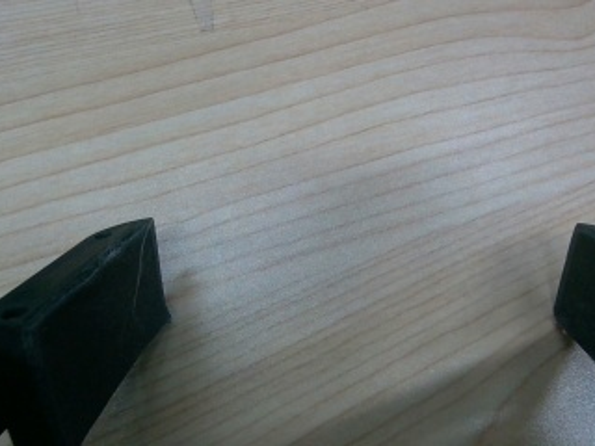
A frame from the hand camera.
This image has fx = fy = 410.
Along the camera's viewing axis, the spot at (127, 73) is 0.132m out.
The camera is separated from the spot at (553, 380) by 0.089m.
Going straight from the spot at (127, 73) to the spot at (162, 155) covers 0.035m.
The segment joining the spot at (88, 73) and the spot at (198, 82) has a length of 0.036m.
